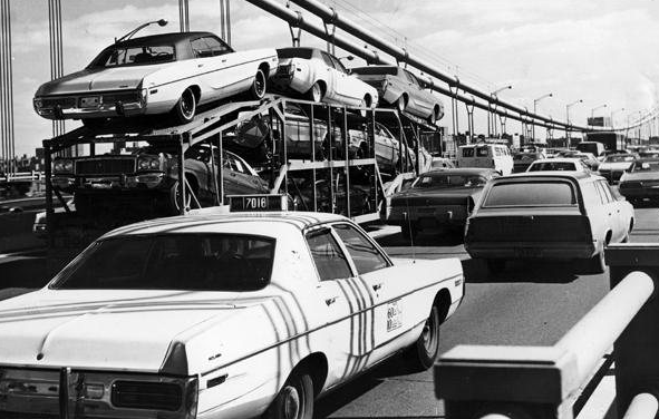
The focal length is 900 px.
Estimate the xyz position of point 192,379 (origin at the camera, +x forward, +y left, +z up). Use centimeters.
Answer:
(386, 59, -73)

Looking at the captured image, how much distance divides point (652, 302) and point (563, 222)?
30.0 ft

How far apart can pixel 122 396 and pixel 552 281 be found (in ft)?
29.2

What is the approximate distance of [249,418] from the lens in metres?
4.24

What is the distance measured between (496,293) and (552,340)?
306 centimetres

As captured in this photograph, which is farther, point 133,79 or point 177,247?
point 133,79

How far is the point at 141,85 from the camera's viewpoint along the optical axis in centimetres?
1214

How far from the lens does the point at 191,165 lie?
12688 millimetres

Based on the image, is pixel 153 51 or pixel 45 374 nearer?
pixel 45 374

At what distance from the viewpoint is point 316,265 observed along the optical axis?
5343mm

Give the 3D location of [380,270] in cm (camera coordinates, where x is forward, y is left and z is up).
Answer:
(616, -35, -42)

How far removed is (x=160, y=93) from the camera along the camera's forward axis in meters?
12.3

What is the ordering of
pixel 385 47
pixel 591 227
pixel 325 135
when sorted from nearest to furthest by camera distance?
pixel 591 227
pixel 325 135
pixel 385 47

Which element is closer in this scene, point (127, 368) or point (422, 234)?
point (127, 368)

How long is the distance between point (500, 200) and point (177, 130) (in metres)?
4.55

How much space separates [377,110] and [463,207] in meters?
4.26

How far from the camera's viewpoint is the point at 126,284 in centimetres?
524

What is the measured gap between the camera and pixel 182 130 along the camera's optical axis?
481 inches

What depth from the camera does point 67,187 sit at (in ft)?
42.5

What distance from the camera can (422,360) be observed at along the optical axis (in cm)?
679

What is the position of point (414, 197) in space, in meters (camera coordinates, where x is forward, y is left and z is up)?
(17.21, -1.62, 0.22)

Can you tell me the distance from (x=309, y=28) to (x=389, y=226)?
37.2 metres

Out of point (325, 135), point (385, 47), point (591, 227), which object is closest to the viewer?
point (591, 227)
